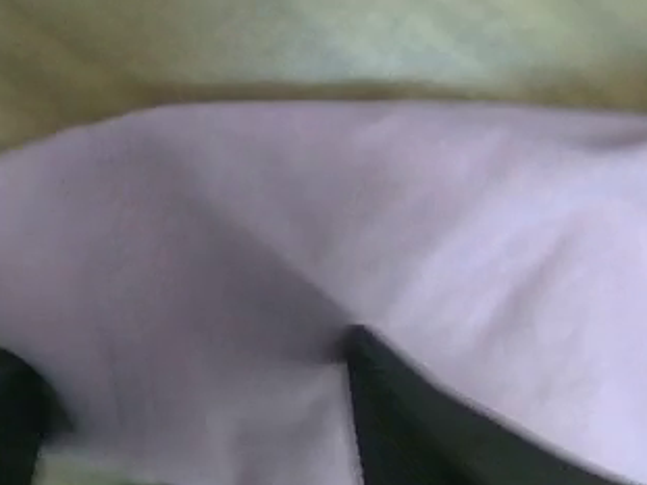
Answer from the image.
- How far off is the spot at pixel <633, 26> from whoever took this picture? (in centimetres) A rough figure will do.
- Maybe 16cm.
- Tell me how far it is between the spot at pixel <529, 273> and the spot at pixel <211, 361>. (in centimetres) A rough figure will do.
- About 6cm, straight-line.
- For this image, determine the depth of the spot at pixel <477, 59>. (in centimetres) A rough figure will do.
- Roughly 15cm from the viewpoint.
